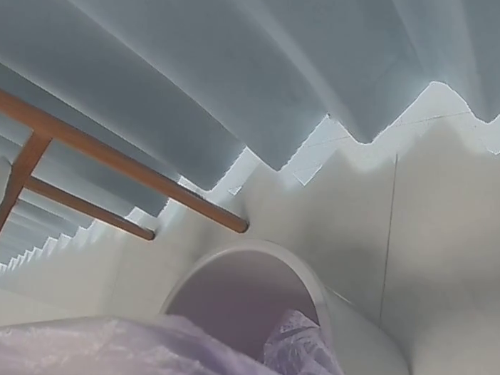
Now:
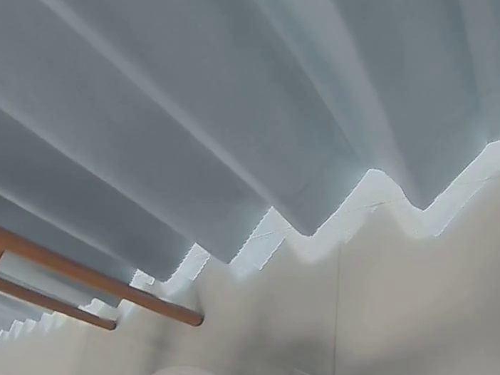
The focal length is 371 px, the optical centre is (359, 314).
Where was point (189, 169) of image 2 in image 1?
[249, 67]
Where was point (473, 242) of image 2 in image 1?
out of view
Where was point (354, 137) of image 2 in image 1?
[421, 46]
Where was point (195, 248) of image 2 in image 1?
[246, 152]
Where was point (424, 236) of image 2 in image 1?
[486, 151]
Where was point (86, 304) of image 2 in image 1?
[126, 212]
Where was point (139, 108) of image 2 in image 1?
[204, 0]
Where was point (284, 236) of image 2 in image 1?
[339, 144]
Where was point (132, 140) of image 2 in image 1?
[193, 32]
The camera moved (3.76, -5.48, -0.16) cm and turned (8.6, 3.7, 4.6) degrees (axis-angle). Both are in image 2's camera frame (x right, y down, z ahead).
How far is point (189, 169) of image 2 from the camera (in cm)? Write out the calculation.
In image 1: (249, 67)
Lens distortion: too large to triangulate
Estimated depth ≈ 52.5 cm
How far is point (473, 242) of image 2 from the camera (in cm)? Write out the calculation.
In image 1: out of view, so can't triangulate
Estimated depth ≈ 51.7 cm
